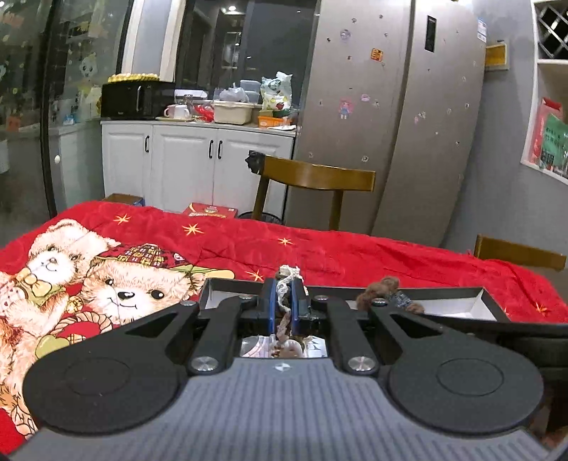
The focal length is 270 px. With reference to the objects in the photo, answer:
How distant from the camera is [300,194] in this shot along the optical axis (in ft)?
4.291

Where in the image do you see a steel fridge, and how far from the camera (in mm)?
(390,117), 1110 mm

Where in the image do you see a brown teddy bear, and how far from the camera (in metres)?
[380, 289], 0.191 metres

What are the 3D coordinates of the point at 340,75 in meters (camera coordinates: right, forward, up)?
(0.254, 1.039, 0.662)

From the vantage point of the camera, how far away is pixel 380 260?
36.9 cm

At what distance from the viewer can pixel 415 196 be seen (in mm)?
1261

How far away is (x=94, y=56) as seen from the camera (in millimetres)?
1236

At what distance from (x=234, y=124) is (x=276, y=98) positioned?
33.2 cm

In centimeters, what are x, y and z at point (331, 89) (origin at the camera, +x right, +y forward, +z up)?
(21.1, 107.0, 60.0)

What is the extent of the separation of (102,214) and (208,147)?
1.269 metres

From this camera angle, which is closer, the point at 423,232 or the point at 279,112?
the point at 423,232

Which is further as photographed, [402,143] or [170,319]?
[402,143]

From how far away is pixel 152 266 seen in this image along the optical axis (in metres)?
0.289

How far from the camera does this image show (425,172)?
3.957 ft

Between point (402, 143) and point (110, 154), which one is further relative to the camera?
point (110, 154)

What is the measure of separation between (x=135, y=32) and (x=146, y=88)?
2.516ft

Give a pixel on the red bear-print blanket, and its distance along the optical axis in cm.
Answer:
[249,244], 36.4 cm

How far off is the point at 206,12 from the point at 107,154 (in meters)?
1.356

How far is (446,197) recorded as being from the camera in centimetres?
125.6

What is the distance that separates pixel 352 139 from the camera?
116.5cm
